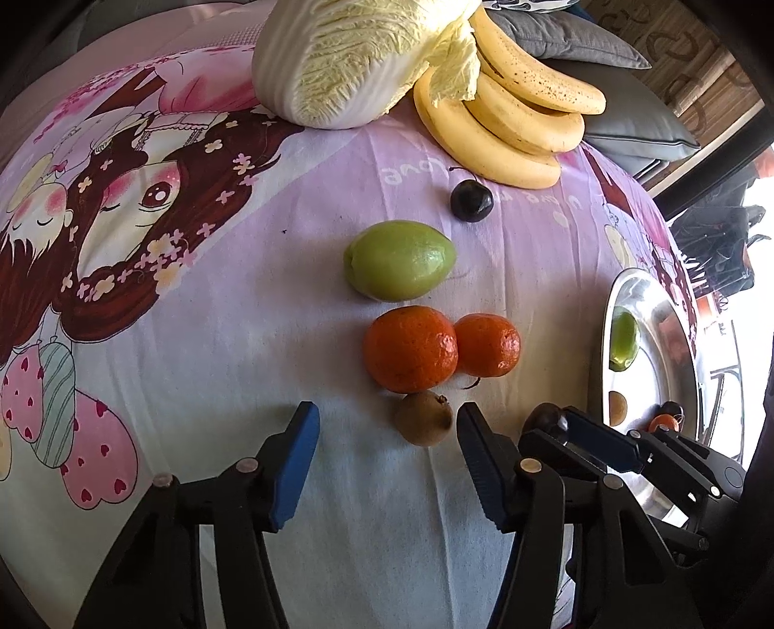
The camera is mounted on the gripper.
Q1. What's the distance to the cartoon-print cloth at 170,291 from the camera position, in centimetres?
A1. 11.9

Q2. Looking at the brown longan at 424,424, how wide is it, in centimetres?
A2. 2.5

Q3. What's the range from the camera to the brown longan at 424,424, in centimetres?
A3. 11.9

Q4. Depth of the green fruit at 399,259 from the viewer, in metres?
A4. 0.123

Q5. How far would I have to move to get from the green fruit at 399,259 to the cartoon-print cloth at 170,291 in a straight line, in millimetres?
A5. 115

